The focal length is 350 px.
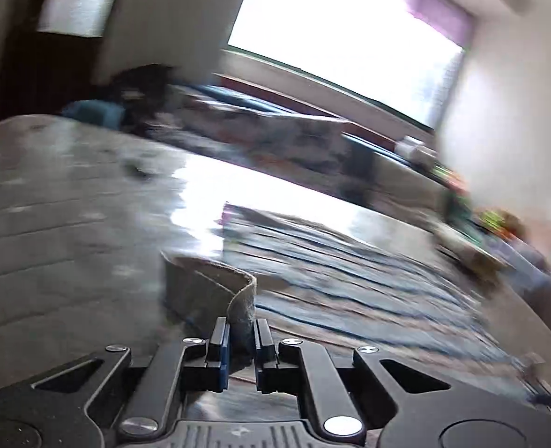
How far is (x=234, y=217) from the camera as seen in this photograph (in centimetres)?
47.9

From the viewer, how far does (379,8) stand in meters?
2.662

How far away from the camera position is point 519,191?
6.693 feet

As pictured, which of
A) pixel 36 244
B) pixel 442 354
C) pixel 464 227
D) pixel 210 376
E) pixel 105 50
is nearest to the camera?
pixel 210 376

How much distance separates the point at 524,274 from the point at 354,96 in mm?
2004

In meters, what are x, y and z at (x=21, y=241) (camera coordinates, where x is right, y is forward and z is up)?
(-0.232, 0.259, -0.014)

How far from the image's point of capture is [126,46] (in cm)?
189.0

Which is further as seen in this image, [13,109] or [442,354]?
[13,109]

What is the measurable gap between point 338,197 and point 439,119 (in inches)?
71.67

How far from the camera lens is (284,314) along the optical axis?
1.048 feet

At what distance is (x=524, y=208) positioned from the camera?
1.967m

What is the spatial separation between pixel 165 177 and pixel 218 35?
1.856m

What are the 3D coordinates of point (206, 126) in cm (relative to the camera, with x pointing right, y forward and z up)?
(-39.2, 194.1, 56.7)

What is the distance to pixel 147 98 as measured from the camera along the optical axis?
180.5 centimetres

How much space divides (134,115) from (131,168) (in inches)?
46.31

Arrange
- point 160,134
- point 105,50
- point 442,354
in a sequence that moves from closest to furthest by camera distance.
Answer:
point 442,354
point 160,134
point 105,50

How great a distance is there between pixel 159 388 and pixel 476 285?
2.389 feet

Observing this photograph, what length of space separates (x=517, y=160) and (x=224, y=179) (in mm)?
2446

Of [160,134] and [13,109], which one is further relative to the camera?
[13,109]

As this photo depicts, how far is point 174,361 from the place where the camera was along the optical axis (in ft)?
0.284

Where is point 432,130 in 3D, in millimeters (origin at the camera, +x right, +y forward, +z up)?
(1579, 3161, 935)

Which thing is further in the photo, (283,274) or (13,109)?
(13,109)

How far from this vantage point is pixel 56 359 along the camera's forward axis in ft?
0.589
